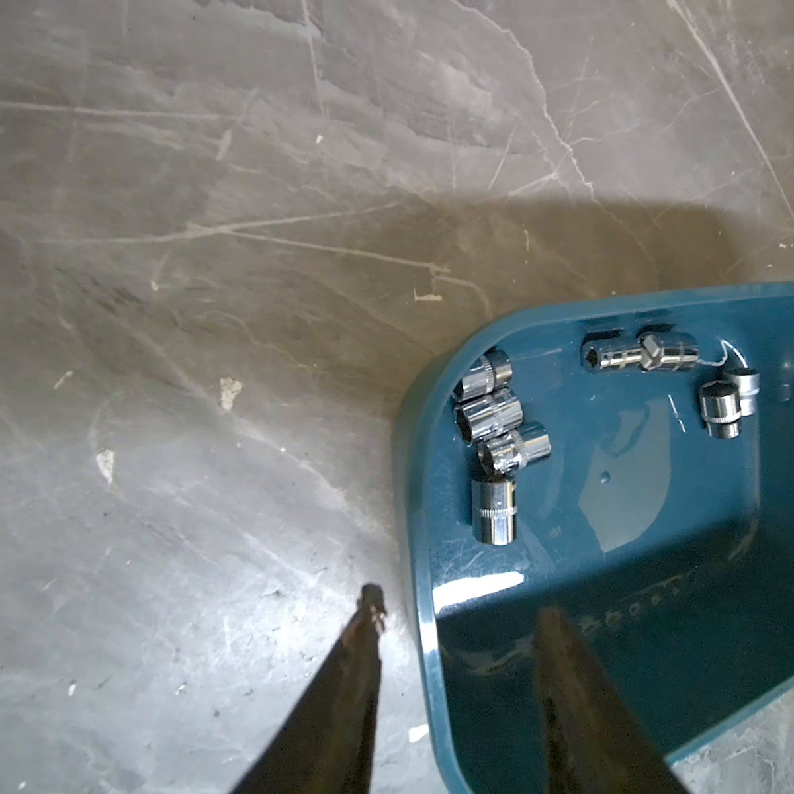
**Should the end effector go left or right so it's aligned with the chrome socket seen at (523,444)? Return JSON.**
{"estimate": "right"}

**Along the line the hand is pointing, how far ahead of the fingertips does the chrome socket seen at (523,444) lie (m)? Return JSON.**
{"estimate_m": 0.097}

